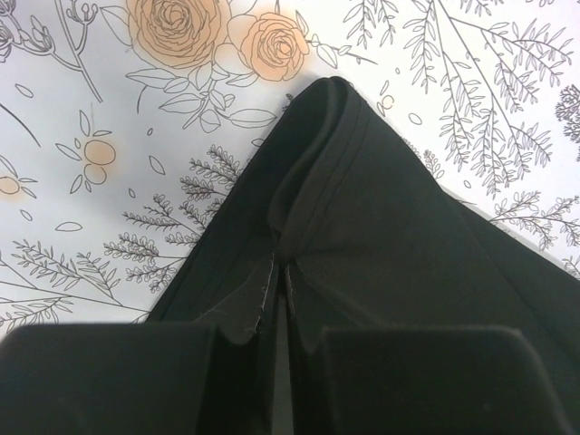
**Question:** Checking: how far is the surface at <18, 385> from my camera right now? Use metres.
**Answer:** Around 0.030m.

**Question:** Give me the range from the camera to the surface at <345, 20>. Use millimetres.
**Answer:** The camera is 149mm from the surface at <345, 20>.

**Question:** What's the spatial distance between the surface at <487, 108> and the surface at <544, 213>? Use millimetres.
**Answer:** About 75mm, straight-line.

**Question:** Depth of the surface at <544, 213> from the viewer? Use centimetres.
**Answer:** About 19.8cm.

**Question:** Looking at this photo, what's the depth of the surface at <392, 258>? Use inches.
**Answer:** Roughly 7.0in from the viewpoint.

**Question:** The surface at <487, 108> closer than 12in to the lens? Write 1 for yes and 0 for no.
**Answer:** 1

